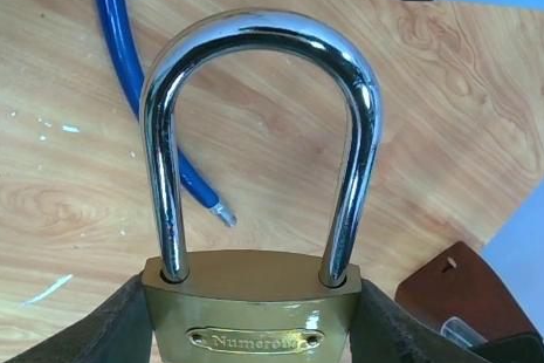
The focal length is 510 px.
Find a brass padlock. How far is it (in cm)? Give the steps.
Pixel: (250, 308)
Endpoints: (152, 193), (365, 193)
Apparent size = 365 − 152 = 213 px
Real size ≈ 4.7 cm
Depth = focal length × real size / apparent size = 510 × 4.7 / 213 = 11.3 cm
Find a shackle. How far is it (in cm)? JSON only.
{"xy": [243, 29], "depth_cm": 9.0}
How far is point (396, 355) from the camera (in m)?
0.096
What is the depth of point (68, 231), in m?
0.281
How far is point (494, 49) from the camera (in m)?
0.401
